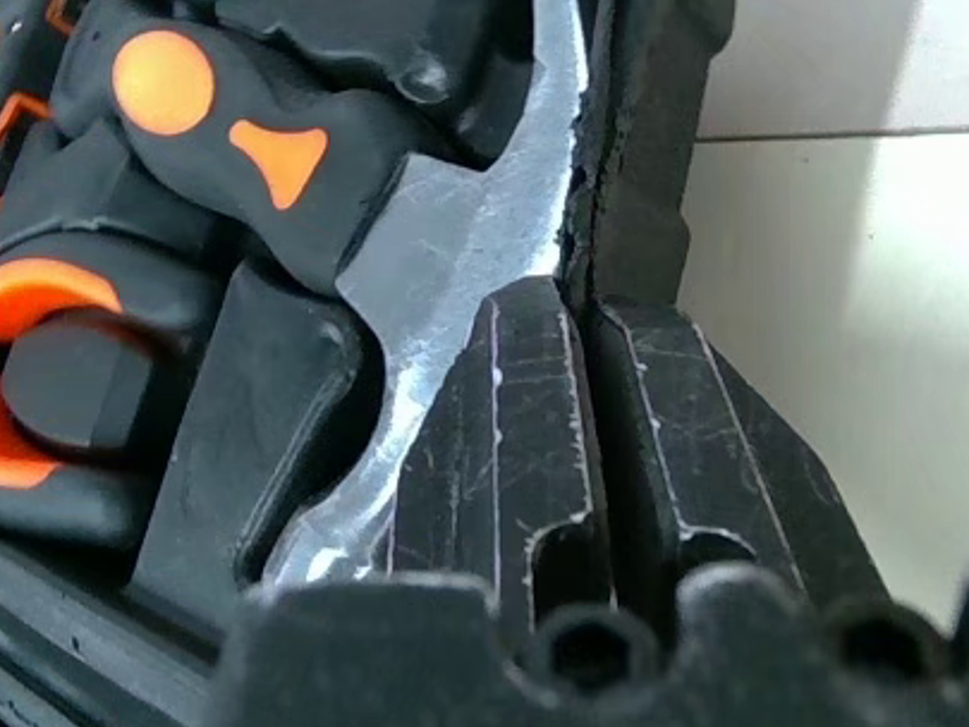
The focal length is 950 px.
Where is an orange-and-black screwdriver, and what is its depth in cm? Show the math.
Position in the image: (226, 118)
Opposite edges: (187, 198), (281, 53)
Size in the image = √((281 − 187)² + (198 − 53)²) = 173 px
Real size ≈ 2.8 cm
Depth = focal length × real size / size in the image = 950 × 2.8 / 173 = 15.4 cm
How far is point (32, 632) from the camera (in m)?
0.141
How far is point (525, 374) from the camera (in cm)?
7.5
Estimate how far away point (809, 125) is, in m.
0.143
